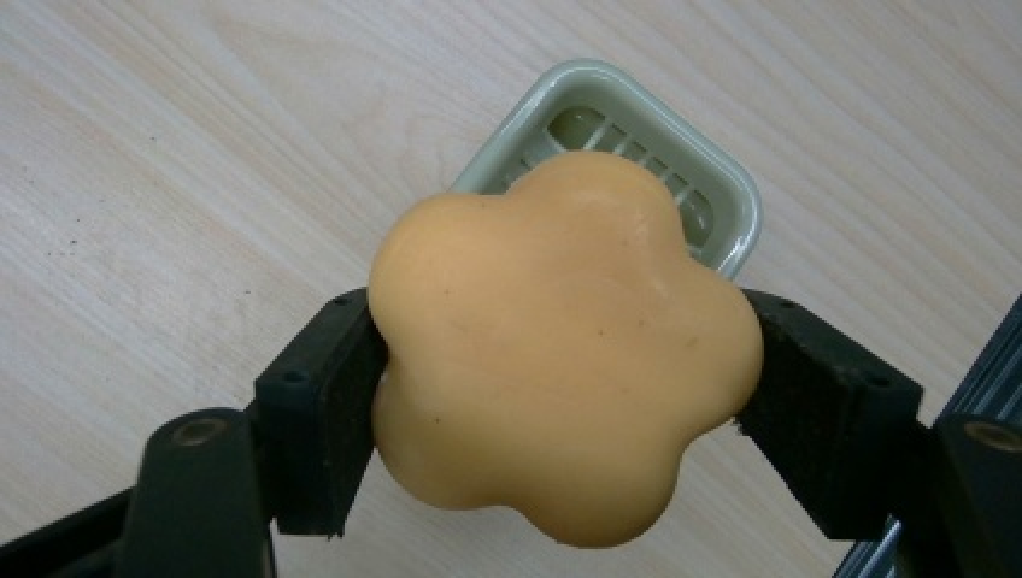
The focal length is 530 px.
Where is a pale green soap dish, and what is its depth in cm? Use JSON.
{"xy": [586, 109], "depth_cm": 16.9}
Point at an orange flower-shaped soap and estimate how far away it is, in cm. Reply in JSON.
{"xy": [577, 343], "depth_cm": 7.4}
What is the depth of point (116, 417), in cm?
17.3
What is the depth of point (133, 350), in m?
0.174
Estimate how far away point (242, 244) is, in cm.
17.8
